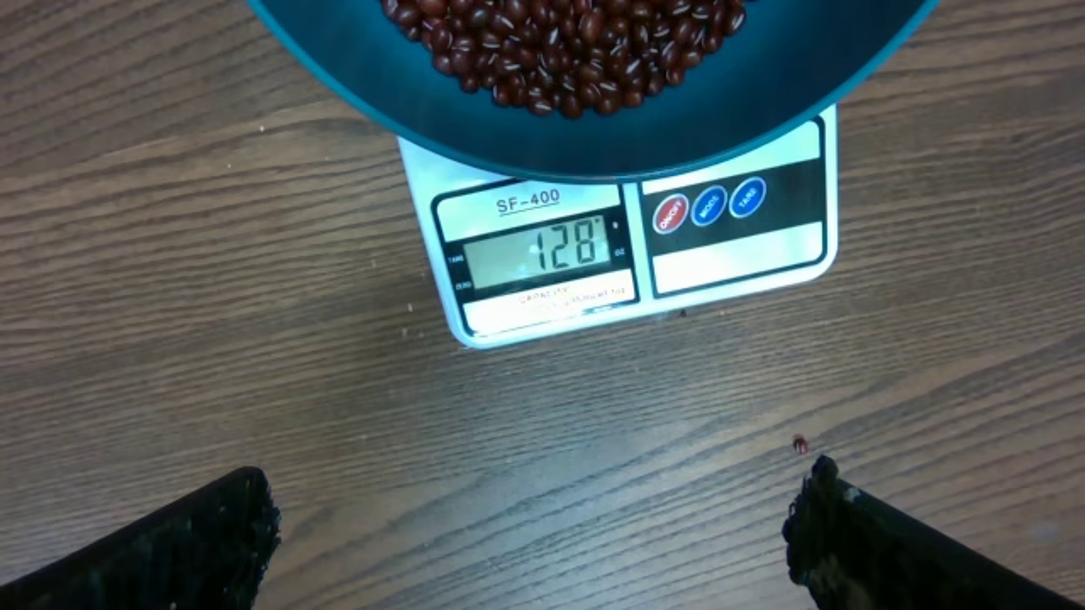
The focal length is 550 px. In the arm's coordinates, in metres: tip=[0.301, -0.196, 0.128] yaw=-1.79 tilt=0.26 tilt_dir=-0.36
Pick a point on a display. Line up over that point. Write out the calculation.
Display: at (563, 246)
Where the gripper would land: (531, 330)
Gap right in the image: about 0.012 m
Gap up in the image: about 0.033 m
Image right, in the arm's axes = (cos(yaw), sin(yaw)) = (cos(-1.79), sin(-1.79)) = (-0.217, -0.976)
Image up, in the arm's axes = (-sin(yaw), cos(yaw)) = (0.976, -0.217)
Move = gap right * image right + gap up * image up = 0.012 * (-0.217, -0.976) + 0.033 * (0.976, -0.217) = (0.030, -0.019) m
Goal = tip + move = (0.301, -0.196) + (0.030, -0.019) = (0.331, -0.215) m
Length of the move = sqrt(0.030^2 + (-0.019)^2) = 0.036 m
Lined up to begin with (within 0.02 m)? 0.036 >= 0.02, so no
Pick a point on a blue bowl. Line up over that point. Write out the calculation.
Blue bowl: at (807, 48)
Where the gripper would land: (531, 330)
Gap right in the image: about 0.069 m
Gap up in the image: about 0.089 m
Image right, in the arm's axes = (cos(yaw), sin(yaw)) = (cos(-1.79), sin(-1.79)) = (-0.217, -0.976)
Image up, in the arm's axes = (-sin(yaw), cos(yaw)) = (0.976, -0.217)
Move = gap right * image right + gap up * image up = 0.069 * (-0.217, -0.976) + 0.089 * (0.976, -0.217) = (0.072, -0.087) m
Goal = tip + move = (0.301, -0.196) + (0.072, -0.087) = (0.373, -0.283) m
Length of the move = sqrt(0.072^2 + (-0.087)^2) = 0.113 m
Lined up to begin with (within 0.02 m)? 0.113 >= 0.02, so no
